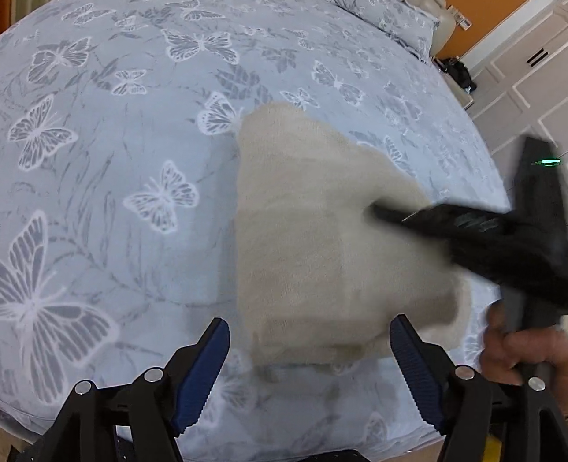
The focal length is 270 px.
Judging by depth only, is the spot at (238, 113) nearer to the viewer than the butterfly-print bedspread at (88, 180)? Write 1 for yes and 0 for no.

0

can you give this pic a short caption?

robot grippers around a beige cloth item

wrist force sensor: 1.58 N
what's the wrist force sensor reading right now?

the wrist force sensor reads 1.58 N.

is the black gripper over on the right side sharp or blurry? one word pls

blurry

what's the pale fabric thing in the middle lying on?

it's lying on a grey-blue bedspread with white butterflies on it.

